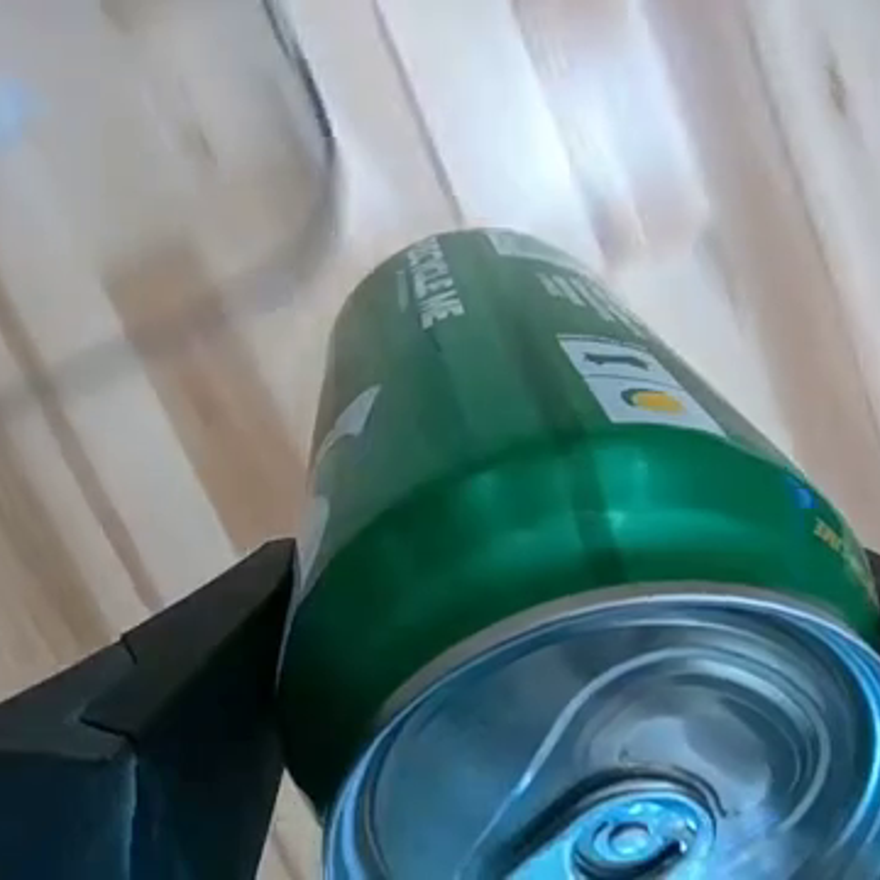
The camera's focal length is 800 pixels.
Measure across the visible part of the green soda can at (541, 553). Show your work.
True span ≈ 5.6 cm
Edge pixels: (299, 553), (861, 553)
Span in the image = 861 - 299 = 562 px
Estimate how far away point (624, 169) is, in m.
0.292
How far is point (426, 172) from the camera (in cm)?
29.0
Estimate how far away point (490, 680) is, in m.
0.068
